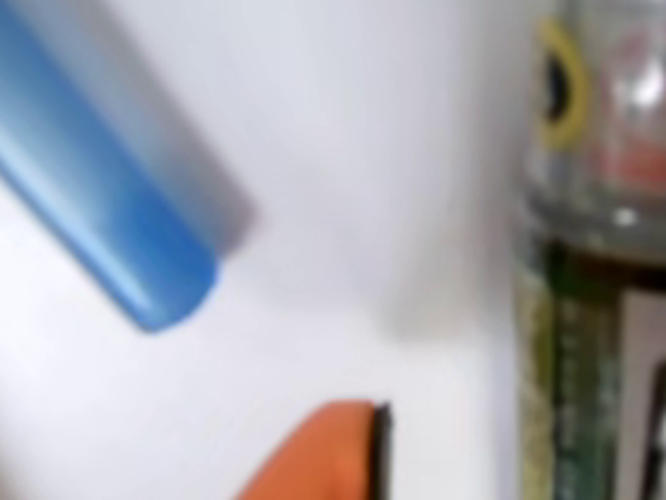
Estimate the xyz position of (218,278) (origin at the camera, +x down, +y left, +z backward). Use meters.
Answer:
(0.002, 0.009, -0.068)

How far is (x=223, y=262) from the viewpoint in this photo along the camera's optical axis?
71mm

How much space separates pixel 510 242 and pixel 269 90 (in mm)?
23

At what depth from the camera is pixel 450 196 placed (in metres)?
0.067

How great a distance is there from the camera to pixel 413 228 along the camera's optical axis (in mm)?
68

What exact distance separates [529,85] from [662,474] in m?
0.032

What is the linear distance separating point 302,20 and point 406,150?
0.042 feet

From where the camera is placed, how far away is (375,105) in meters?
0.063

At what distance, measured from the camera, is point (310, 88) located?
0.063 m

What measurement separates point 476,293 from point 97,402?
0.115ft

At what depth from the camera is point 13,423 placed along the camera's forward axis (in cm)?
8.0

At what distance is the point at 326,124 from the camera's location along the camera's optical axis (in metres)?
0.065

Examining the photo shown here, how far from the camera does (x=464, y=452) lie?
80 millimetres

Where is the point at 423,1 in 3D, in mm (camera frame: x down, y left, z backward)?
(-18, -7, -59)

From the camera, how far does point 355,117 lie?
0.064 metres

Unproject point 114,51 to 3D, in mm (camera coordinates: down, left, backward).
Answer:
(-15, 16, -64)
